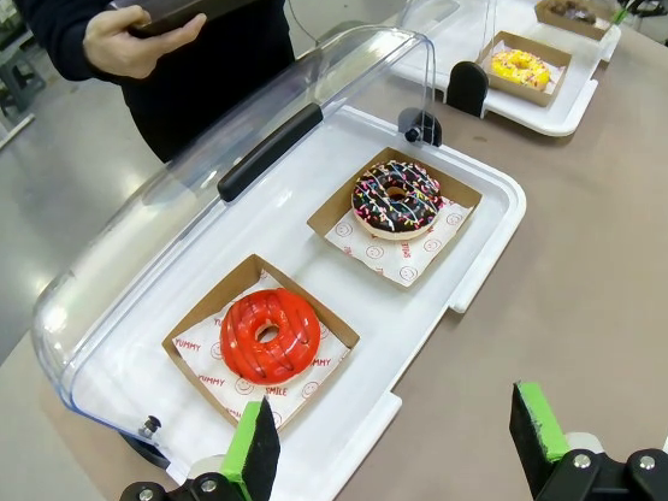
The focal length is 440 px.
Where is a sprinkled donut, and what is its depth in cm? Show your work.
Pixel: (397, 201)
Endpoints: (368, 171), (426, 229)
Size in pixels = √((426 − 368)² + (229 − 171)²) = 82 px
Physical size ≈ 8.9 cm
Distance from the camera = focal length × physical size ÷ size in pixels = 440 × 8.9 ÷ 82 = 47.8 cm
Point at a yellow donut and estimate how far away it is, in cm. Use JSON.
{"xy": [520, 68], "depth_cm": 59.2}
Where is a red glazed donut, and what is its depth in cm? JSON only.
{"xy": [269, 363], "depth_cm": 35.8}
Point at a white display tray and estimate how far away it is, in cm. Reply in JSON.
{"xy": [130, 376], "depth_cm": 37.9}
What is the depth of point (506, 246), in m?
0.463
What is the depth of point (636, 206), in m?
0.493
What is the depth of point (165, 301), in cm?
42.5
